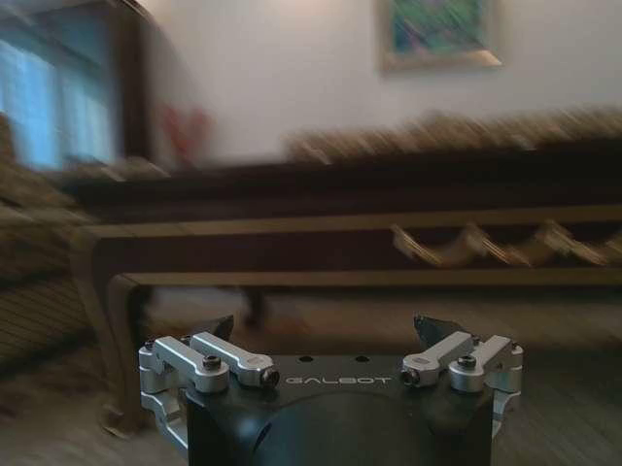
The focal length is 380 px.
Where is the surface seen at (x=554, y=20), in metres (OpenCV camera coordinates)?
(1.452, -1.263, 2.201)

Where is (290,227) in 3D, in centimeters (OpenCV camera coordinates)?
(-2.5, -1.4, 60.9)

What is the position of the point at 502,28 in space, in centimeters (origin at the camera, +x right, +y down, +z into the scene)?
(118.5, -125.3, 226.5)

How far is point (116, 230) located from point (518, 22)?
2.575 meters

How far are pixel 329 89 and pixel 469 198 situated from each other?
221.3 centimetres

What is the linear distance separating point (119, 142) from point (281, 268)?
2.426 meters

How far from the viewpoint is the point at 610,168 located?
1.605ft

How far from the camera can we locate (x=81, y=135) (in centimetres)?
273.9

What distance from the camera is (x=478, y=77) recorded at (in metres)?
2.314

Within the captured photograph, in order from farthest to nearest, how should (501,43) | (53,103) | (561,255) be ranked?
(53,103) → (501,43) → (561,255)

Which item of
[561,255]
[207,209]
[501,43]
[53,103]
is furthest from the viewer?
[53,103]

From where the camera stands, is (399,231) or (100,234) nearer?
(399,231)

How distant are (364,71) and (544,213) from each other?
87.46 inches

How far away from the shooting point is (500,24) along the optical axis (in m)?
2.266

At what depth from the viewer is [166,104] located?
2.845m

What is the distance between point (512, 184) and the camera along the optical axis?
1.716 feet

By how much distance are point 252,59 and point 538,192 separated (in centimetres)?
254.7

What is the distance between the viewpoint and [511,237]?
536 millimetres

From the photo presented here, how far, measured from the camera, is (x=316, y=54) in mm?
2552

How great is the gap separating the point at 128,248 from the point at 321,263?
35.9cm

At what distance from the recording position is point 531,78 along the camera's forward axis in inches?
88.81

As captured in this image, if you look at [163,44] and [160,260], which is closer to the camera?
[160,260]

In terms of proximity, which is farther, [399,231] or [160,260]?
[160,260]
